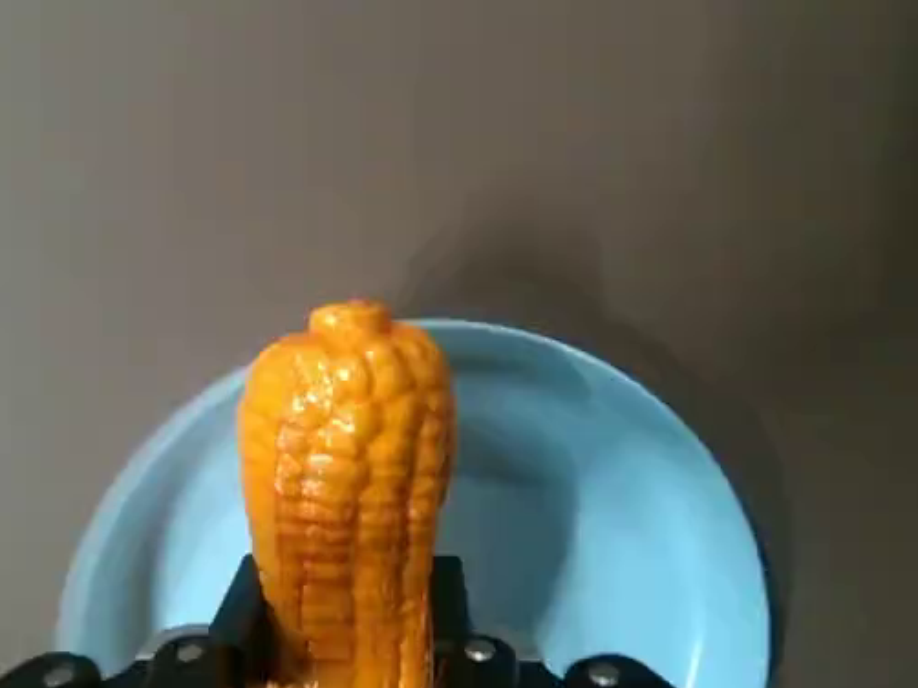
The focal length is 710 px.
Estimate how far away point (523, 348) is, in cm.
18.2
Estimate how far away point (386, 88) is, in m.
0.18
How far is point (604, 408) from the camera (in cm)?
18.8
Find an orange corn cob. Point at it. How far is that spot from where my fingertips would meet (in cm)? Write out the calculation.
Where the fingertips would meet: at (354, 588), depth ≈ 15.6 cm
Orange corn cob: at (344, 414), depth ≈ 12.3 cm
Ahead = object depth - fingertip depth = 12.3 - 15.6 = -3.3 cm
Right of the fingertips ≈ 0.0 cm
Down from the fingertips ≈ -4.2 cm
Distance = sqrt(ahead^2 + right^2 + down^2) = sqrt((-3.3)^2 + 0.0^2 + (-4.2)^2) = 5.3 cm
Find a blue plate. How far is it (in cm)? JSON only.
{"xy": [597, 524], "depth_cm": 19.7}
